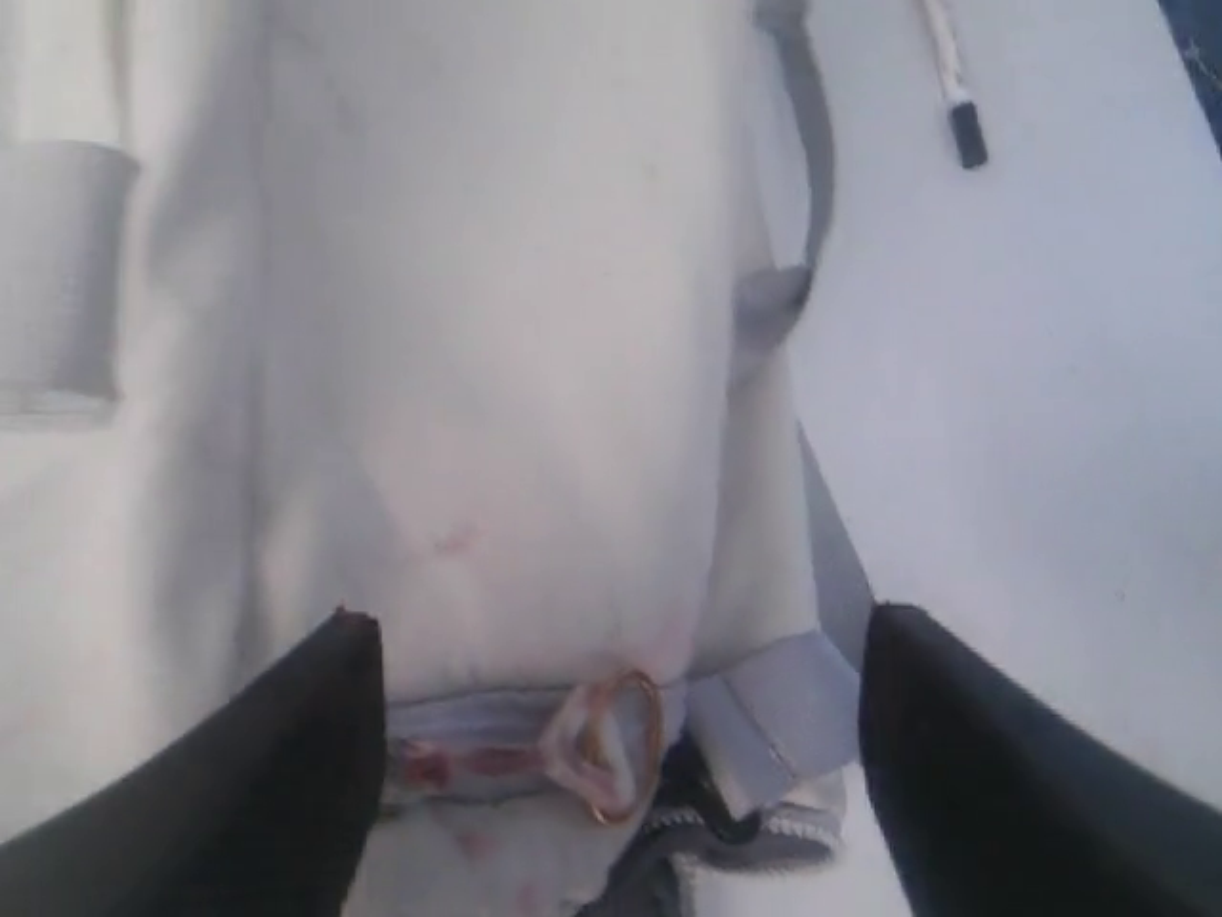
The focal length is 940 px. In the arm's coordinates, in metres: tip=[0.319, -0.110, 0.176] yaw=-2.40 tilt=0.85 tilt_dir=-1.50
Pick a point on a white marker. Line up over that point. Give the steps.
White marker: pixel (949, 77)
Where the gripper would land: (418, 669)
Gap right in the picture ≈ 0.304 m
Gap up in the picture ≈ 0.291 m
Picture right, in the arm's axes = (cos(yaw), sin(yaw)) = (cos(-2.40), sin(-2.40)) = (-0.737, -0.675)
Picture up, in the arm's axes = (-sin(yaw), cos(yaw)) = (0.675, -0.737)
Move = gap right * picture right + gap up * picture up = 0.304 * (-0.737, -0.675) + 0.291 * (0.675, -0.737) = (-0.028, -0.420) m
New position = tip + move = (0.319, -0.110) + (-0.028, -0.420) = (0.291, -0.530) m
Length of the move = sqrt((-0.028)^2 + (-0.420)^2) = 0.421 m
Lined up to begin with (within 0.02 m)? 0.421 >= 0.02, so no
